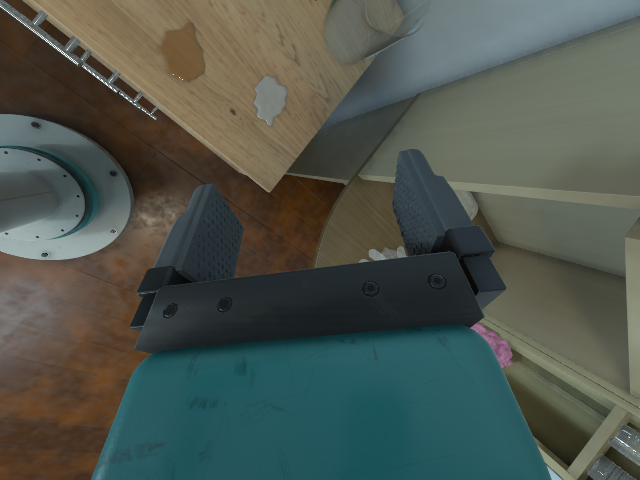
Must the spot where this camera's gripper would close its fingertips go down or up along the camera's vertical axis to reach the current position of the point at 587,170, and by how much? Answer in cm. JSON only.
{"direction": "up", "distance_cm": 4.5}

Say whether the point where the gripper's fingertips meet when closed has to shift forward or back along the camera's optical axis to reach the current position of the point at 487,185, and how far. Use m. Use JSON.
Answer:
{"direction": "forward", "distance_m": 0.172}

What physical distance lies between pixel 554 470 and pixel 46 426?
2.072 metres

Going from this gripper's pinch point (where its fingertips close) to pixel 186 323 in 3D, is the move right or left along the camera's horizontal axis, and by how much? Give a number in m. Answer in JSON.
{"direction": "left", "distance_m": 0.033}

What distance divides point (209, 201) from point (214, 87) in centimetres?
36.3

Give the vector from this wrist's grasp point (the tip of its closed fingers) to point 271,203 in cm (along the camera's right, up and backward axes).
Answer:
(-26.4, 17.8, -113.0)

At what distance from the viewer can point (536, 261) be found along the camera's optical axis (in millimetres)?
795

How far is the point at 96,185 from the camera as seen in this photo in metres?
0.912

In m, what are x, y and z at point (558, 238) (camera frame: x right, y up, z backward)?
(0.716, 0.004, -0.678)

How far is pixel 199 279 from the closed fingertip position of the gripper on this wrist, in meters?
0.070

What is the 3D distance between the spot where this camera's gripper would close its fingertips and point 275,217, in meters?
1.193

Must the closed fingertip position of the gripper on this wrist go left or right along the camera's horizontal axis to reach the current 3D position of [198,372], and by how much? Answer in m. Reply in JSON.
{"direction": "left", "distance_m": 0.025}

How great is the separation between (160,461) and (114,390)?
1.767m

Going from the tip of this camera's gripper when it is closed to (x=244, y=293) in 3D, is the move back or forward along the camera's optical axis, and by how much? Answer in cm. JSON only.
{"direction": "back", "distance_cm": 6.0}

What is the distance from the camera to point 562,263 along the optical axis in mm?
744

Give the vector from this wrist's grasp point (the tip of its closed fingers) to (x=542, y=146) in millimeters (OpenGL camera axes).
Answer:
(278, 89, -147)

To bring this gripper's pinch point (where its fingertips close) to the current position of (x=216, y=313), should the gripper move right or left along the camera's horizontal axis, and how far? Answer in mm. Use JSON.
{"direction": "left", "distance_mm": 24}

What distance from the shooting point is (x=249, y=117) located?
15.77 inches

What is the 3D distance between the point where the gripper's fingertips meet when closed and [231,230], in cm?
5.0

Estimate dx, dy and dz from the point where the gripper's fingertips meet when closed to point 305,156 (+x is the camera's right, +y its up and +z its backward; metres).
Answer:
(-0.062, 0.365, -0.928)
